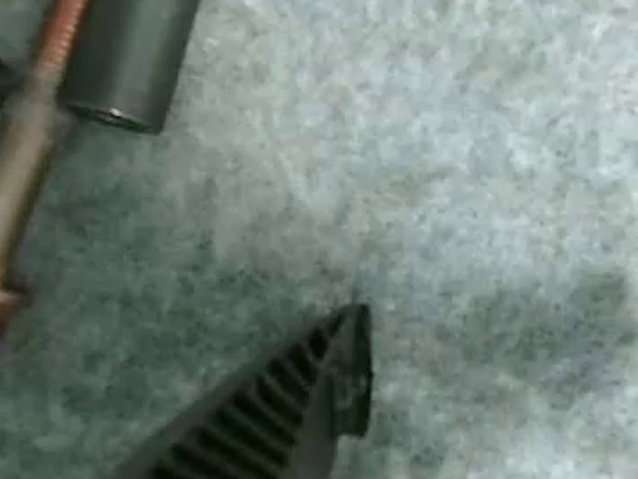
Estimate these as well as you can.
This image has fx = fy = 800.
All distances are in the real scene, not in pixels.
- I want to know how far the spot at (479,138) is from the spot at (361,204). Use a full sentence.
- A string stretched from the spot at (479,138) to the spot at (361,204) would measure 0.9 inches.
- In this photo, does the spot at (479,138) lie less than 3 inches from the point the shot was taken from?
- No
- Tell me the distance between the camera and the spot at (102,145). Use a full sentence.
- The spot at (102,145) is at a depth of 5.7 inches.
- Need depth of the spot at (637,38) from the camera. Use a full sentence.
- Looking through the camera, the spot at (637,38) is about 5.1 inches away.
